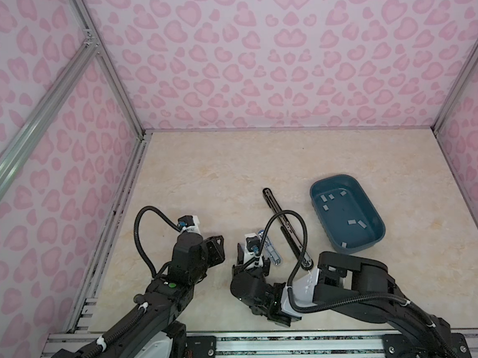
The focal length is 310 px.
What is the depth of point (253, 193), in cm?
104.7
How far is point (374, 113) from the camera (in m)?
1.215
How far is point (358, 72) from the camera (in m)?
1.078
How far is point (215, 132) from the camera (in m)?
1.258
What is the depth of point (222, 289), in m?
0.852
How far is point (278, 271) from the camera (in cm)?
87.9
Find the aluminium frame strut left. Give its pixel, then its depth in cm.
(85, 47), 91.1 cm
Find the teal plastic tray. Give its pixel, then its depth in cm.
(339, 195), 103.1 cm
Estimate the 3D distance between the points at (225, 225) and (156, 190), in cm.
28.0
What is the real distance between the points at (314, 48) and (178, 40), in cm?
43.3
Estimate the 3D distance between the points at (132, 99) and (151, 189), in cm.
35.6
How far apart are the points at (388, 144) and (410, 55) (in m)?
0.330
